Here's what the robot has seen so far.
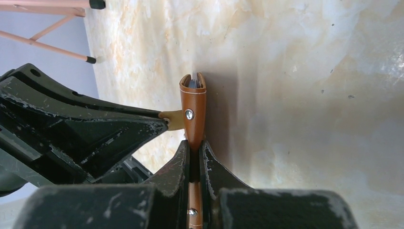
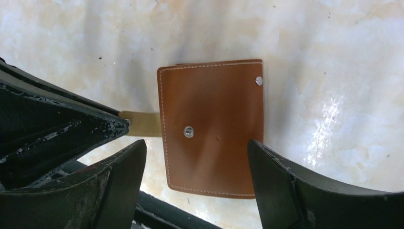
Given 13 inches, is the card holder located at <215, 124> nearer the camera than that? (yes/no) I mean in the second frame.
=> Yes.
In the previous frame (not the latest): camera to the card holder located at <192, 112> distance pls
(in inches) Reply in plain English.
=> 4.8 inches, roughly.
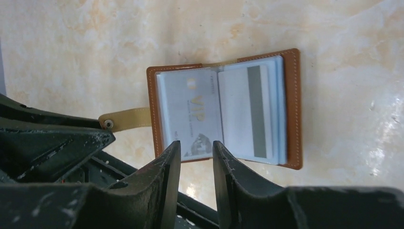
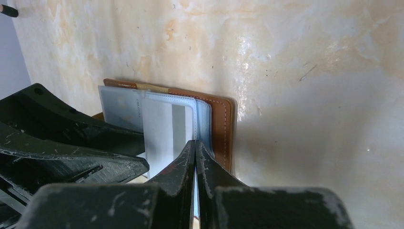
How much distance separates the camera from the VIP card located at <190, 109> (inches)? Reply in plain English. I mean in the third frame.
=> The VIP card located at <190, 109> sits about 8.3 inches away.
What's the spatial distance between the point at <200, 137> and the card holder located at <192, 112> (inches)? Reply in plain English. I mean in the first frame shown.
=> They're about 0.7 inches apart.
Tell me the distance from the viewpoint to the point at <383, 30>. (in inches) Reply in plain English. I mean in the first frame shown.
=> Looks like 3.1 inches.
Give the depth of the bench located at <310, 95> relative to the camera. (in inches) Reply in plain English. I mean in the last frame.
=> The camera is 3.8 inches from the bench located at <310, 95>.
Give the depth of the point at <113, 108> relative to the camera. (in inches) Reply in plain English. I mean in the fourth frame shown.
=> 8.2 inches, roughly.
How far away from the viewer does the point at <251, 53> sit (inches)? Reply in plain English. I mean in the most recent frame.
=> Somewhere near 4.4 inches.
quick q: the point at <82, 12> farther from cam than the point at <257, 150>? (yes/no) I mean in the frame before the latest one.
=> Yes.
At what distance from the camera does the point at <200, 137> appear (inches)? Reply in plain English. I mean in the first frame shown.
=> 5.0 inches from the camera.
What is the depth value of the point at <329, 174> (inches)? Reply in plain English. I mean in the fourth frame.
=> I'd say 4.0 inches.
